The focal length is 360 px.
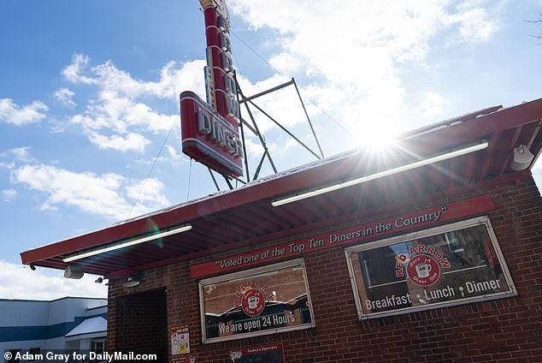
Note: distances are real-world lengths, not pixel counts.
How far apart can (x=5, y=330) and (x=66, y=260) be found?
2381 centimetres

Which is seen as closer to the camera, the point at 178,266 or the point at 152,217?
the point at 152,217

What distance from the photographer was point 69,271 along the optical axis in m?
8.08

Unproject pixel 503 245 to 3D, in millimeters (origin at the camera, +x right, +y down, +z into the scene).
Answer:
(3800, 1043, 5973)

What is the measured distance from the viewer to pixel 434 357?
5.93 m

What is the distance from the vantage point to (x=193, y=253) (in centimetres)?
834

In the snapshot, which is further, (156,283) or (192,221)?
(156,283)

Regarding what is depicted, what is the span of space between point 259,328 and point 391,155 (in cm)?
458

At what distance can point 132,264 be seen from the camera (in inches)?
347

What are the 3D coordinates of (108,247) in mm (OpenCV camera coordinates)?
(-3076, 1251, 6891)

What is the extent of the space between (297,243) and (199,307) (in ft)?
8.89

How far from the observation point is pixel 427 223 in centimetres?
652

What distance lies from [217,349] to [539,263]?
6.09 metres

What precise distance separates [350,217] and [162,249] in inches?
159

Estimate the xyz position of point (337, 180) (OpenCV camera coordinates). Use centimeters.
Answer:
(96, -2, 528)

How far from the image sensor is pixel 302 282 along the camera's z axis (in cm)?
726

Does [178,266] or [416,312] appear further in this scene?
[178,266]

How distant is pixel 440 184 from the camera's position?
6.22 metres

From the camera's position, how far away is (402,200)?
22.0 feet

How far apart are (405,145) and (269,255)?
397 cm

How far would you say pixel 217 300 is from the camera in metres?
8.00
